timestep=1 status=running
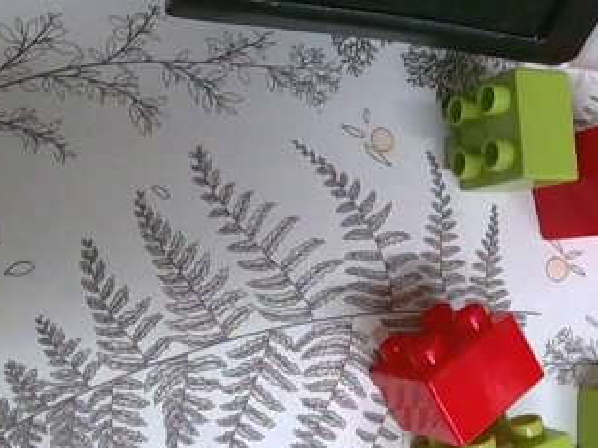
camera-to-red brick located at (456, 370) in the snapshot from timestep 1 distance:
189 millimetres
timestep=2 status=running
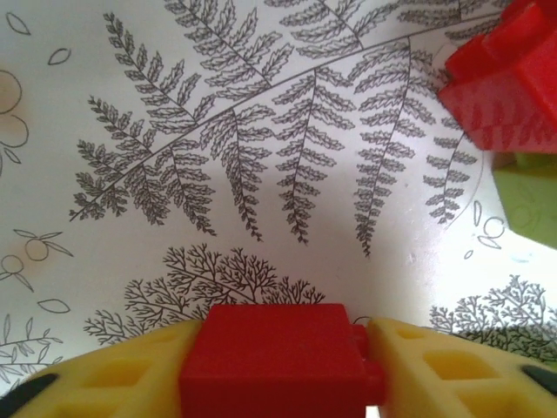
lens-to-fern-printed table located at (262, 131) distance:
89 millimetres
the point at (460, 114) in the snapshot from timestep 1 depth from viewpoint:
226 millimetres
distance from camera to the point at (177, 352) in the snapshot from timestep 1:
195 millimetres
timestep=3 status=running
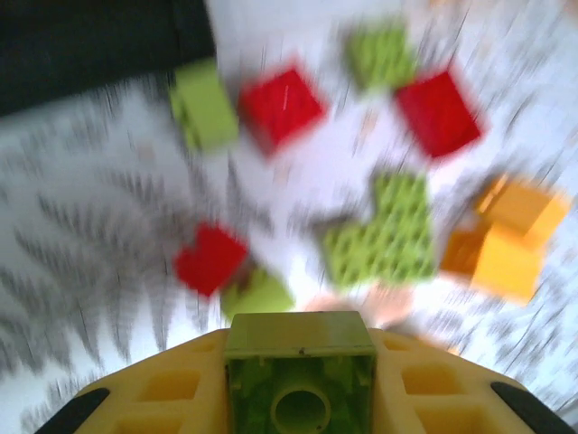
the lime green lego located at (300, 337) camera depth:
77 millimetres
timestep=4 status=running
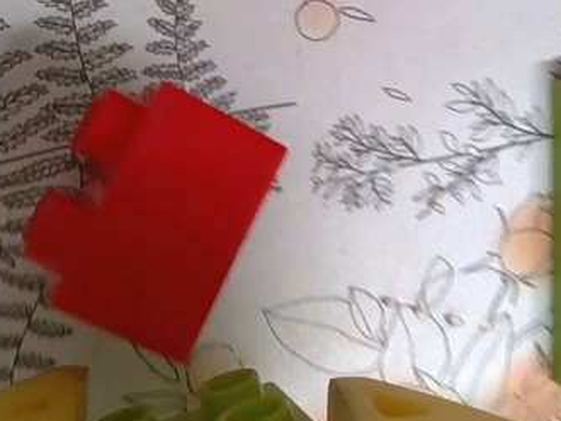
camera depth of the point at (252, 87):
118 millimetres
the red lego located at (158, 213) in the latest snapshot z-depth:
83 millimetres
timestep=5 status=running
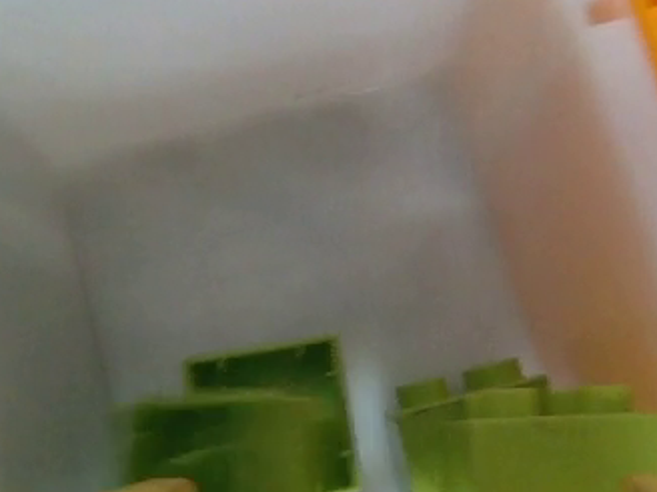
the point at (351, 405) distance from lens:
182 millimetres
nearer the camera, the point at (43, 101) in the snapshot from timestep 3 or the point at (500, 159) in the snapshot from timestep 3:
the point at (43, 101) in the snapshot from timestep 3
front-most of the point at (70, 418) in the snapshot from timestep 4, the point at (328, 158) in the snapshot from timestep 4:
the point at (70, 418) in the snapshot from timestep 4
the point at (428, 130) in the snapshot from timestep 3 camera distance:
200 millimetres
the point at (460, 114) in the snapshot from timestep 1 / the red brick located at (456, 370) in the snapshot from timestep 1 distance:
80 millimetres
